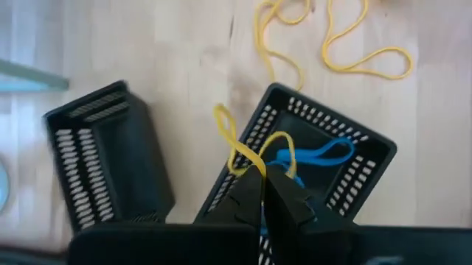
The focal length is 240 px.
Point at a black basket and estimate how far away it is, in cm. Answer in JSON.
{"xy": [112, 174], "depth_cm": 30.4}
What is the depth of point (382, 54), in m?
0.235
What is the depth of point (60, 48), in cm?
32.4
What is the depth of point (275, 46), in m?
0.258
